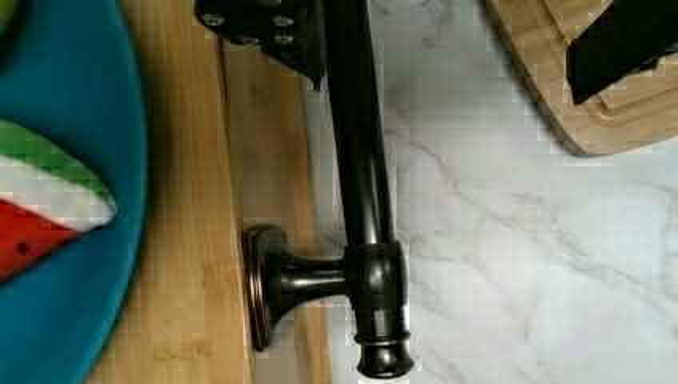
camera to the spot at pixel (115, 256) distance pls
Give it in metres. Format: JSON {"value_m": 0.160}
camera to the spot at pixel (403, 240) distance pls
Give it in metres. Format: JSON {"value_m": 0.295}
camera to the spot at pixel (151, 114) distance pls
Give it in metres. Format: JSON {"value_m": 0.180}
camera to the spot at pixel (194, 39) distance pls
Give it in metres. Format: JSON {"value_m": 0.179}
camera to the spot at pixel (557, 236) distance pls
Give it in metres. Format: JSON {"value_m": 0.281}
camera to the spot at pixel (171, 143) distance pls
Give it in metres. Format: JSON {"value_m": 0.179}
